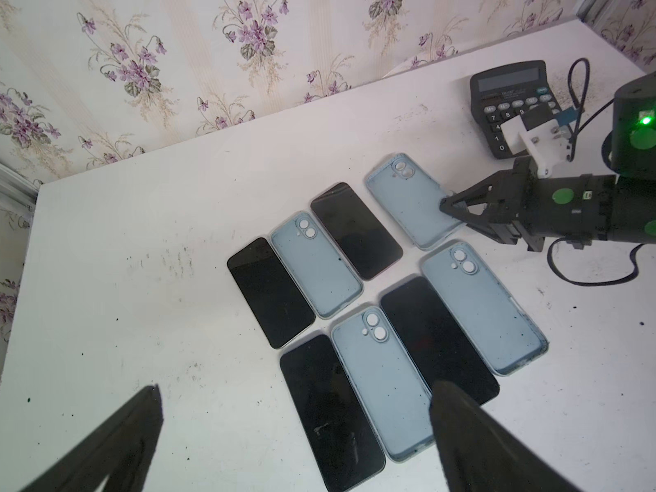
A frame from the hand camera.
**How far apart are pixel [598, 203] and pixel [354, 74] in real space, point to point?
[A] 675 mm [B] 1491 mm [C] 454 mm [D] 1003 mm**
C

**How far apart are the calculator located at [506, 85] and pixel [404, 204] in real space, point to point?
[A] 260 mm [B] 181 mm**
A

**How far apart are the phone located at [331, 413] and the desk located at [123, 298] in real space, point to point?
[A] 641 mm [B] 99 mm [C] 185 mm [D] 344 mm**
D

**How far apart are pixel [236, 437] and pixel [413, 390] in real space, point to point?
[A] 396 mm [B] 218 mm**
B

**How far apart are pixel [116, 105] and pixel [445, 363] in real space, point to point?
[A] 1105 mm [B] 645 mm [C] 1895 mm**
B

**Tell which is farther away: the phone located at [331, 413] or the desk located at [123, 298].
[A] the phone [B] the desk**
B

